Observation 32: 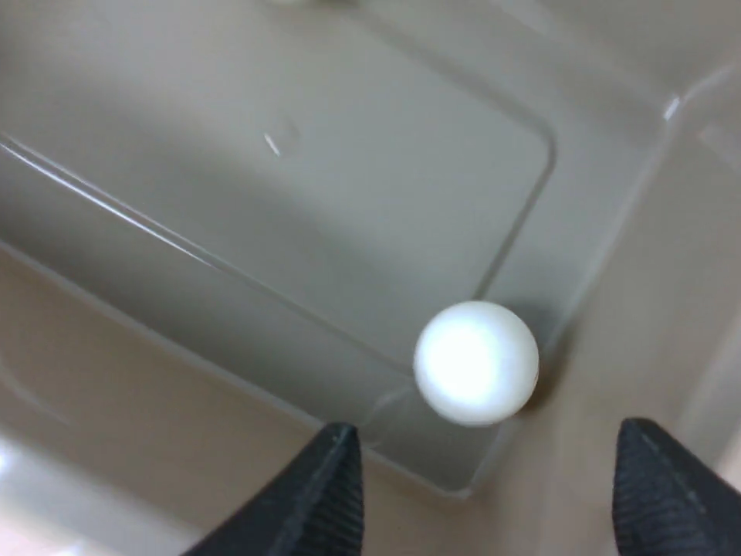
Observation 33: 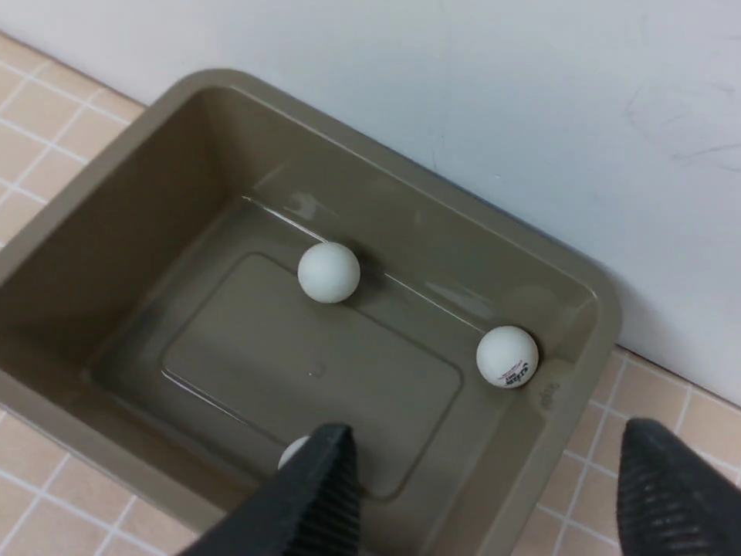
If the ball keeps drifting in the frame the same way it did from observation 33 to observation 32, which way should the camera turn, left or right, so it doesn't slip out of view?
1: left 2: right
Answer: 2
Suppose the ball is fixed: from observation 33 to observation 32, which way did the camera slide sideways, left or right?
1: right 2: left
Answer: 2
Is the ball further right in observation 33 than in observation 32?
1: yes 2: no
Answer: 2
